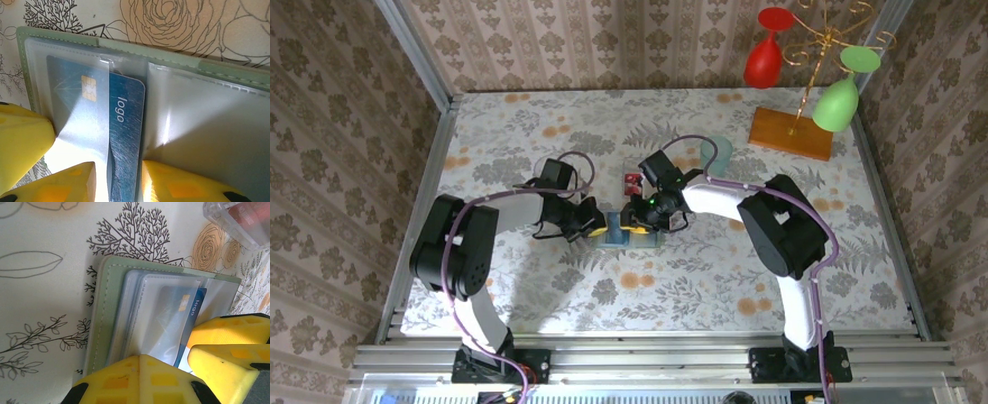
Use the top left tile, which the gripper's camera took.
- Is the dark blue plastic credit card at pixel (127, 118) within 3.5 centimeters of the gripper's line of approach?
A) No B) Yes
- B
